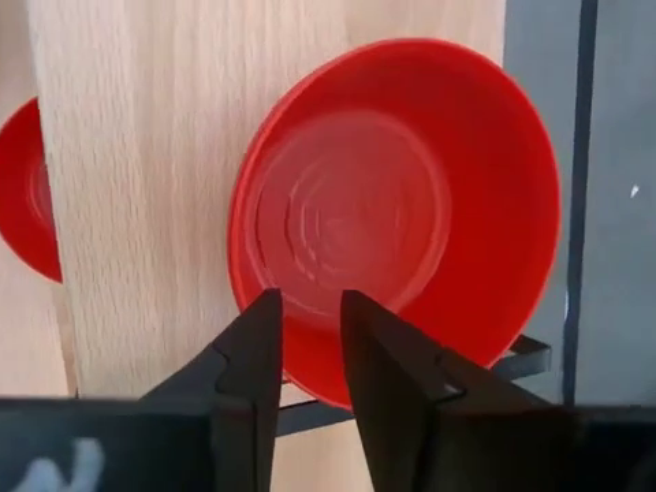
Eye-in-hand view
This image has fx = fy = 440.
Given the gripper's current pointing direction, how far ahead of the fingertips is the stacked red bowls at (399, 217)? Answer in a sentence.
Answer: I'd say 0.086 metres.
To get my fingers lined up with the stacked red bowls at (399, 217), which way and how far do I move sideways? Tell me briefly.
Answer: Probably 0.045 metres to the right.
